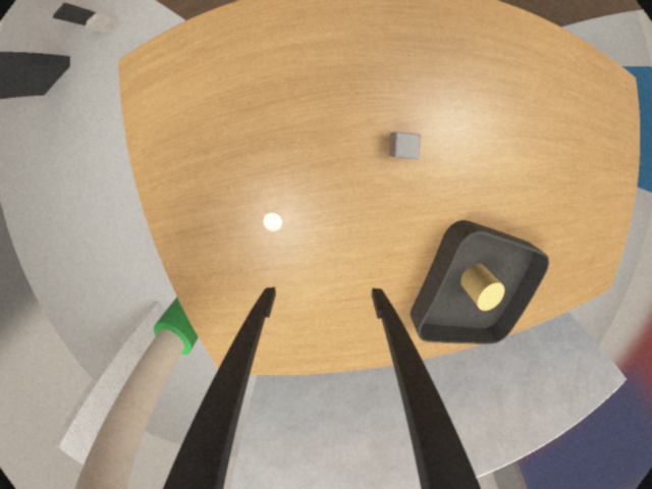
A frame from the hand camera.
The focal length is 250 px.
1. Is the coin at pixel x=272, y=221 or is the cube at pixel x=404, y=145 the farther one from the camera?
coin
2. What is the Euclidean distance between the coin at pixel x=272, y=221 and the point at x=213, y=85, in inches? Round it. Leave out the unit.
8
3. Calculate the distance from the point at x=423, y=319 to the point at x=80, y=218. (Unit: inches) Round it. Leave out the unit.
92
